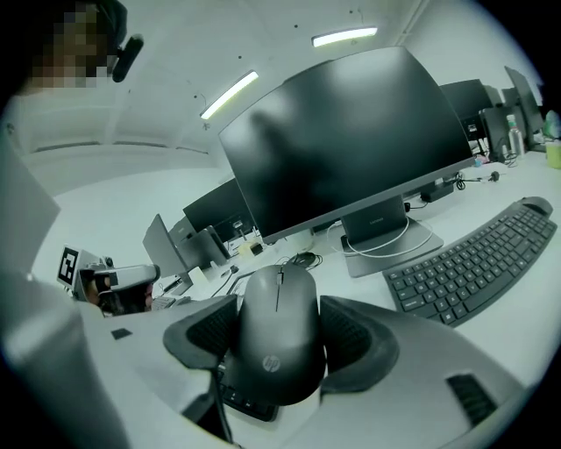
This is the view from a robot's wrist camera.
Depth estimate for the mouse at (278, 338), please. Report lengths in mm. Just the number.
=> 67
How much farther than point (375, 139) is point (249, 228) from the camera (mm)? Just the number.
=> 749
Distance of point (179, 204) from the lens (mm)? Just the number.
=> 2083
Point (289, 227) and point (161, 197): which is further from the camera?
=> point (161, 197)
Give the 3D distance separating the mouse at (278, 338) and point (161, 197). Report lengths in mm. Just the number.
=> 2763
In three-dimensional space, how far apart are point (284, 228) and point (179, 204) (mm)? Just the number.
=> 2624
